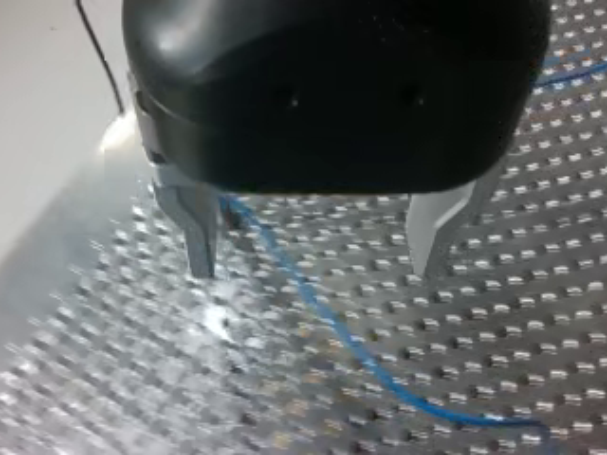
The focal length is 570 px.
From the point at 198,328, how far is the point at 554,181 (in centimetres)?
24.1

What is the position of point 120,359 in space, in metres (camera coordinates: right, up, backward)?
(-0.109, -0.078, -0.335)

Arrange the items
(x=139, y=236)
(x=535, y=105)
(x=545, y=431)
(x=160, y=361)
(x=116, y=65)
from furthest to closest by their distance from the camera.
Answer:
(x=116, y=65) > (x=535, y=105) > (x=139, y=236) > (x=160, y=361) > (x=545, y=431)

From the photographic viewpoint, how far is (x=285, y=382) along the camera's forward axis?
1.066ft

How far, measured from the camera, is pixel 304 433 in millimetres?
312

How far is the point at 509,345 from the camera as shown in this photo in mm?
328

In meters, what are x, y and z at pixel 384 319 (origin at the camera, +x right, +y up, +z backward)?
(0.047, -0.054, -0.339)

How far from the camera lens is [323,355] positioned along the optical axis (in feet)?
1.085

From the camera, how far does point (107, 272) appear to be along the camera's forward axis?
0.361m

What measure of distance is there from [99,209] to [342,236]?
0.537 feet

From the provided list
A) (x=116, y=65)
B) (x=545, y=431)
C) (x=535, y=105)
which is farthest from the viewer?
(x=116, y=65)

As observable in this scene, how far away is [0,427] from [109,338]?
7.7 cm

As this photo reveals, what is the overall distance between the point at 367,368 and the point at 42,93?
0.319 m

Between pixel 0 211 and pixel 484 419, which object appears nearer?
pixel 484 419

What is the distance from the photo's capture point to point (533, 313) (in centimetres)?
33.6

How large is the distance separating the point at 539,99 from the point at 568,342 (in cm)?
17.0

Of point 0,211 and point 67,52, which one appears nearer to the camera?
point 0,211

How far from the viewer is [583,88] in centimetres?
40.8

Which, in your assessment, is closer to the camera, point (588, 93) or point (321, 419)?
point (321, 419)

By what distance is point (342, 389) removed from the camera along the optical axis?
0.321 m

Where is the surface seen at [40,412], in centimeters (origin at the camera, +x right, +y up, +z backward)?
(-15.2, -10.7, -32.3)

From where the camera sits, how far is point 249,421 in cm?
31.6
